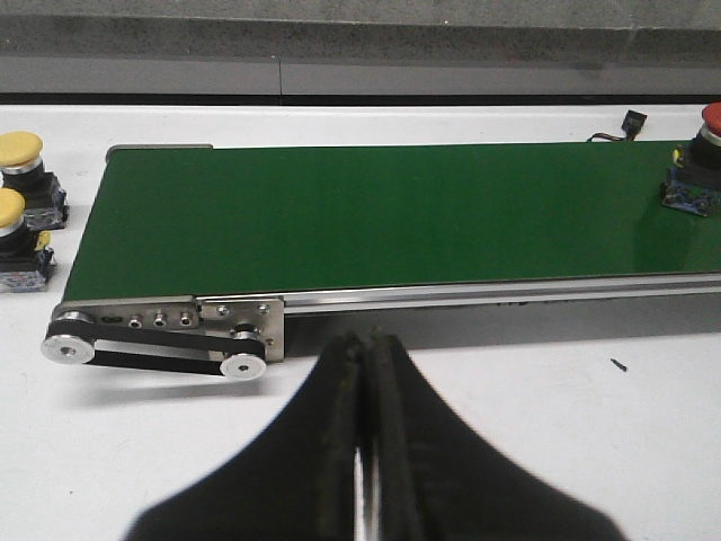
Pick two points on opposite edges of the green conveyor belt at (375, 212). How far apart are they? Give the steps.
Actual span ≈ 41.6 cm
Endpoints: (87, 225), (658, 201)
Apparent span = √((658 - 87)² + (225 - 201)²) = 572 px
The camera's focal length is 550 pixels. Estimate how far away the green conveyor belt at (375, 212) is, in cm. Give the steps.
Distance = focal length · actual span / apparent span = 550 · 41.6 / 572 = 40.0 cm
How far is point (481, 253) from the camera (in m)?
0.379
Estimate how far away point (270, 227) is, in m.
0.383
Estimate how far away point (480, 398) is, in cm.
38.4
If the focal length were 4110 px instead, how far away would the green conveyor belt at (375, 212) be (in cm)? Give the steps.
Distance = focal length · actual span / apparent span = 4110 · 41.6 / 572 = 298.9 cm
